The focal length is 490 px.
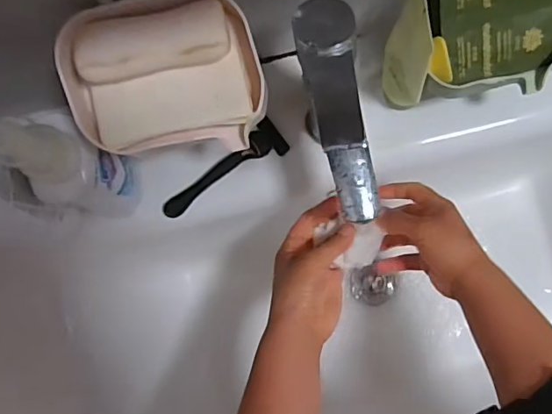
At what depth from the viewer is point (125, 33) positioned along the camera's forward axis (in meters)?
0.372

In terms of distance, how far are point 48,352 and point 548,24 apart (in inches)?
24.37

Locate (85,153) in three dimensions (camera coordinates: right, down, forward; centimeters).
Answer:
(-14.2, -3.6, 43.2)

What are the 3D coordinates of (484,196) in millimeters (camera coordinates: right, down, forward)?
(273, -15, 609)

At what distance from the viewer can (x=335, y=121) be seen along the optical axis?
315 millimetres

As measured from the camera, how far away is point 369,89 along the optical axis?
51.7cm

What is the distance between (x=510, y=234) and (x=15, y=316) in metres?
0.595

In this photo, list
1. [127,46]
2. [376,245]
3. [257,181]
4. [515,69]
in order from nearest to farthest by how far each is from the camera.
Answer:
[127,46] → [515,69] → [376,245] → [257,181]

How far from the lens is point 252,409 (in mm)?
363

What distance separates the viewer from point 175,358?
1.931 feet

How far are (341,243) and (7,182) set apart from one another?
0.263 meters

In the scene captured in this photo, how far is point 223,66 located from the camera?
37.5 centimetres

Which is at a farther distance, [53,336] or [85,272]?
[53,336]

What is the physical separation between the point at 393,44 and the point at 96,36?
239 mm

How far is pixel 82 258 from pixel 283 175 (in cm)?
21.9

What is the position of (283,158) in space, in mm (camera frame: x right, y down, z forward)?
(12, -46, 515)

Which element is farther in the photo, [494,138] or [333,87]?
[494,138]

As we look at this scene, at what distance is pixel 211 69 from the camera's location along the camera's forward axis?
376mm

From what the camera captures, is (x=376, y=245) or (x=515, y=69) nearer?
(x=515, y=69)

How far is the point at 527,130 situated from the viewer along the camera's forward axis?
0.557 metres

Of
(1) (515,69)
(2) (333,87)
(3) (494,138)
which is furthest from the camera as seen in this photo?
(3) (494,138)

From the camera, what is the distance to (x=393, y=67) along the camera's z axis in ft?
1.550

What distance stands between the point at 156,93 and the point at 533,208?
454 millimetres
